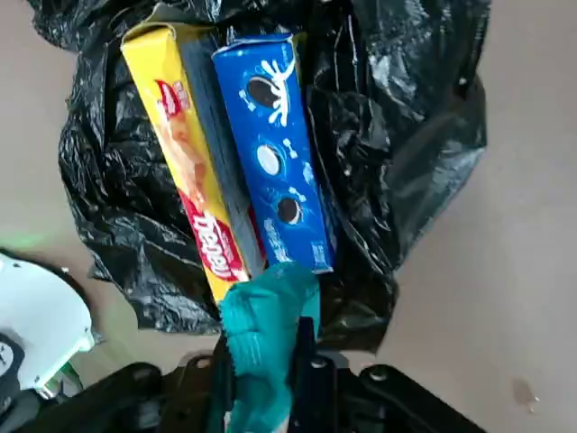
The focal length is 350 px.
**closer to camera: the point at (41,325) or the slim teal snack packet located at (261,347)?
A: the slim teal snack packet located at (261,347)
B: the point at (41,325)**
A

**Along the viewing direction, how far away is the point at (483,113)?
A: 16 inches
B: 10 inches**
B

**Looking at this photo, what's the depth of the point at (427,53)?
A: 9 inches
B: 6 inches**
B

**How far away does the point at (560,414) sit from the point where this was shot?
A: 5 inches
B: 11 inches
C: 16 inches
D: 8 inches**
C

**From the camera, how far is the point at (130,186)?
A: 9 inches
B: 20 inches
C: 6 inches
D: 14 inches**
D

**How far is the point at (560,414) to the slim teal snack packet located at (261,347)?
A: 5 inches
B: 35 inches
C: 18 inches
D: 10 inches**
C

